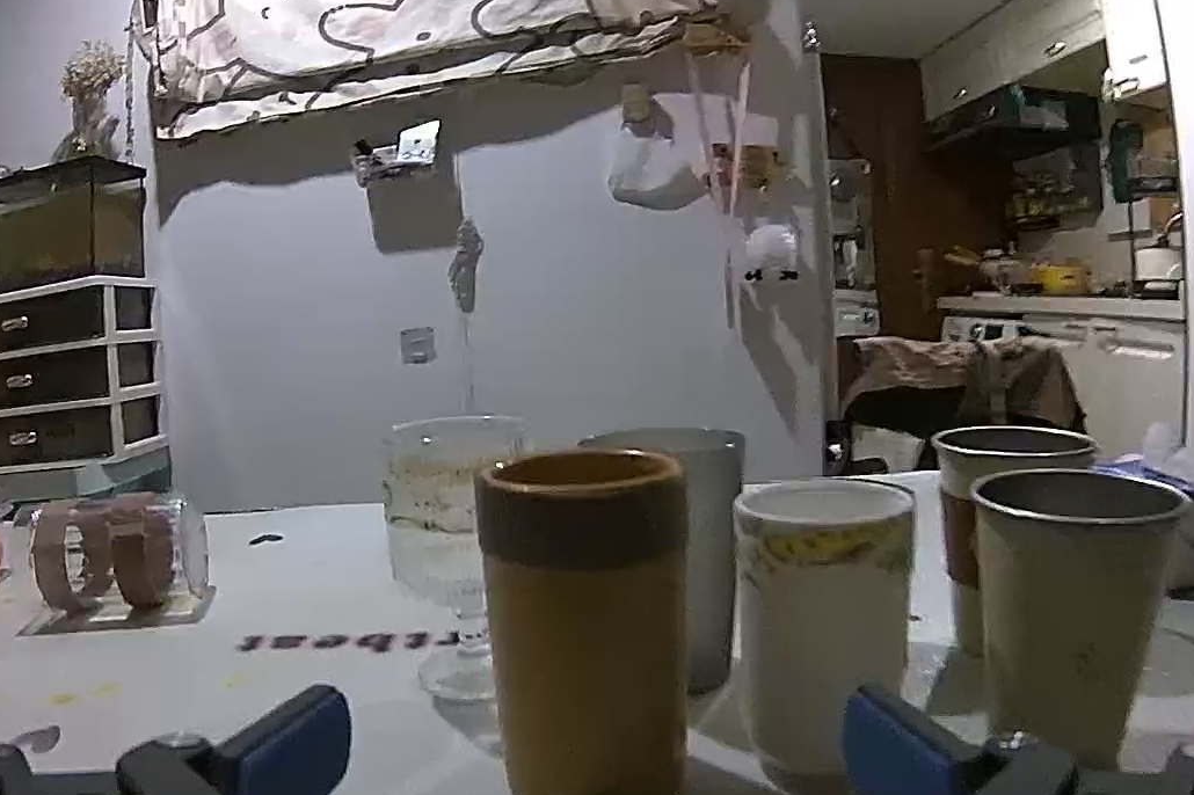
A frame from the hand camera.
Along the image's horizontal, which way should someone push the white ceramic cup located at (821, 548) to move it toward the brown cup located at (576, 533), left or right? left
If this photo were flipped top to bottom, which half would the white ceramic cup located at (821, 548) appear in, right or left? right
